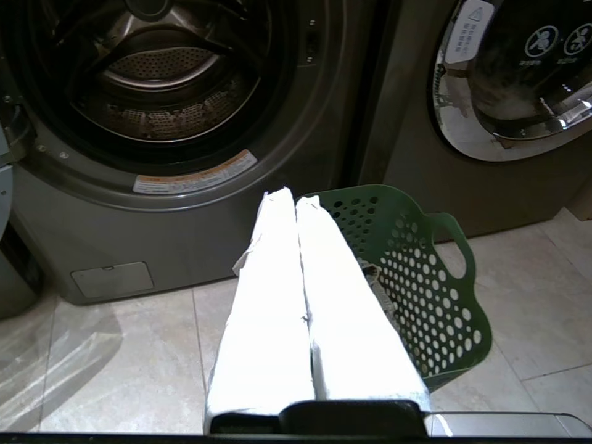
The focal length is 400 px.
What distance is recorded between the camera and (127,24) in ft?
3.309

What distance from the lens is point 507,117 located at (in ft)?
2.856

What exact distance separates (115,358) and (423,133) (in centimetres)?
82.4

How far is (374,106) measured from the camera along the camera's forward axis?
0.790 metres

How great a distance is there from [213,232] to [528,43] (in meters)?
0.687

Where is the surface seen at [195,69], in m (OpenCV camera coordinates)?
(-0.291, -0.440, 1.139)

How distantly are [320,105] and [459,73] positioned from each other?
0.245 metres

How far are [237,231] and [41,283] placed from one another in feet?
1.731

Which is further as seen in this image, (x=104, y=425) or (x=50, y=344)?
(x=50, y=344)

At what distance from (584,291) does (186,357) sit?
3.335 ft

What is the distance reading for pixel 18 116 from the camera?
0.569 meters

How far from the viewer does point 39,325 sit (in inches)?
35.64

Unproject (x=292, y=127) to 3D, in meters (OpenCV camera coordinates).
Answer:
(-0.009, -0.183, 0.777)

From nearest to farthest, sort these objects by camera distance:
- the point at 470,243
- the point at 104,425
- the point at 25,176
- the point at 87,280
the point at 25,176, the point at 104,425, the point at 87,280, the point at 470,243

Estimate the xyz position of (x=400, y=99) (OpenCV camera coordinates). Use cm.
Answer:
(19.1, -22.7, 76.6)

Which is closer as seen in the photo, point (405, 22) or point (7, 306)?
point (405, 22)

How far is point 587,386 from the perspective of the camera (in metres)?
0.932

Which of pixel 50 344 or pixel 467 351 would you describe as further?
pixel 50 344

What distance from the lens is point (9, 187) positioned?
0.565 m

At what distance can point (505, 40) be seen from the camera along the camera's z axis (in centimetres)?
72.0

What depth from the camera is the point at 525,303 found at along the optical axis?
106.2 centimetres

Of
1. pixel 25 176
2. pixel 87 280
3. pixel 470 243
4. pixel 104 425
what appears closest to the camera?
pixel 25 176

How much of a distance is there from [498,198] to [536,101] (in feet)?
0.901
